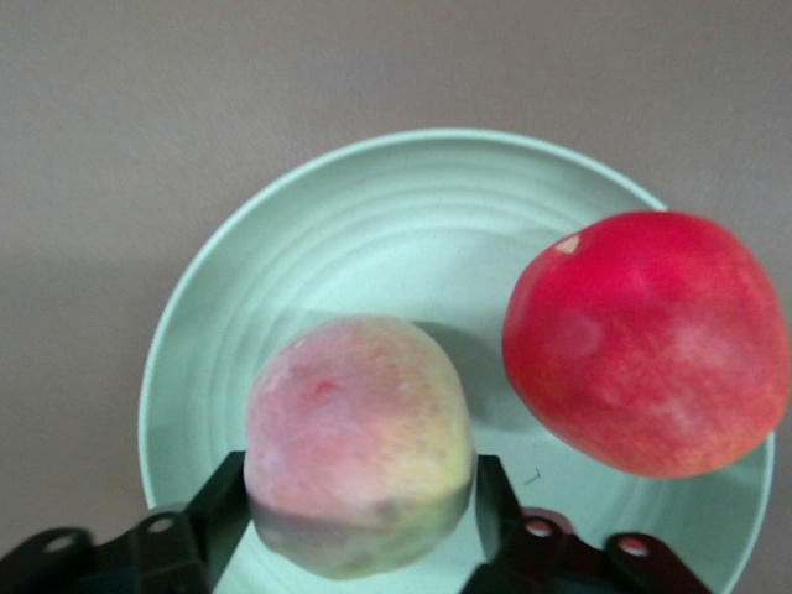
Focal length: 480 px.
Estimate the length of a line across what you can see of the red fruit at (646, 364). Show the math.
Physical size ≈ 7.1 cm
Edge pixels: (646, 212), (646, 475)
Size in pixels = 475 − 212 = 263 px
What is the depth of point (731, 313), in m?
0.111
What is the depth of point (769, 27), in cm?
17.7
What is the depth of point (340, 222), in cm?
17.9
